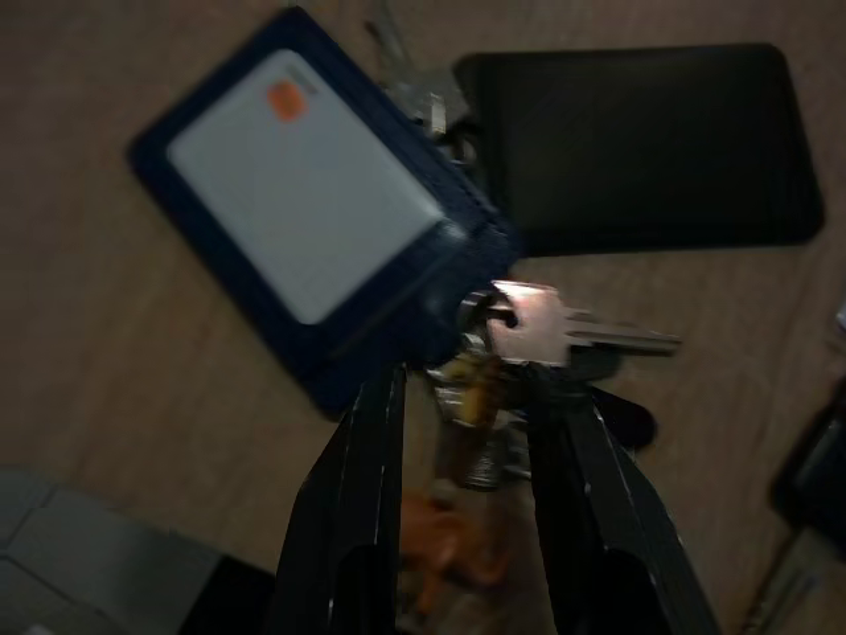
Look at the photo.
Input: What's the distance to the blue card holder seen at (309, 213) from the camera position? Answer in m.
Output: ~0.151 m
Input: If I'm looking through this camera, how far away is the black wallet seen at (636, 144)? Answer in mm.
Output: ~162 mm
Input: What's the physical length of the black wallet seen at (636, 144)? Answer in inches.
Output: ~4.0 in
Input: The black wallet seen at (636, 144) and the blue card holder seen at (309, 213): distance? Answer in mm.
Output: ~100 mm
